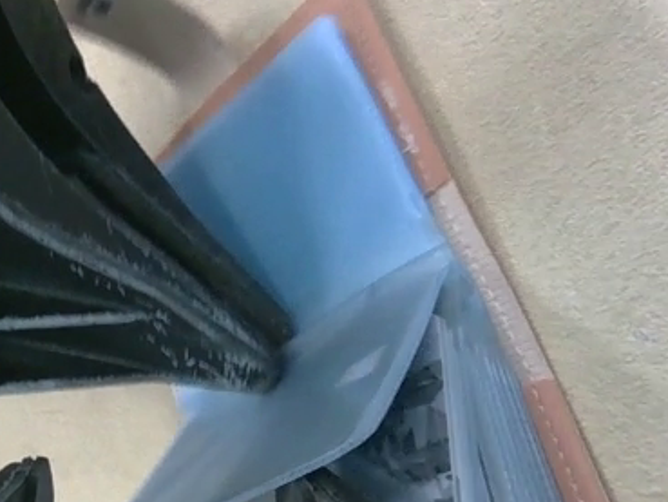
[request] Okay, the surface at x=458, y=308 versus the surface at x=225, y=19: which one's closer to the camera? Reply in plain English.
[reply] Between the surface at x=225, y=19 and the surface at x=458, y=308, the nearer to the camera turns out to be the surface at x=458, y=308.
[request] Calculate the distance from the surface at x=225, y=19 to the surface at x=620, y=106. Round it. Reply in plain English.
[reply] The straight-line distance between the surface at x=225, y=19 and the surface at x=620, y=106 is 0.11 m.
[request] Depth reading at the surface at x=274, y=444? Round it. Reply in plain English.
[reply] The estimated depth of the surface at x=274, y=444 from the camera is 0.16 m.
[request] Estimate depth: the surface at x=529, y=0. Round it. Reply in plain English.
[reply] Measured from the camera, the surface at x=529, y=0 is 0.17 m away.
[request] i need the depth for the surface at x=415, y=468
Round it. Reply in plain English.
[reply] In this image, the depth of the surface at x=415, y=468 is roughly 0.16 m.
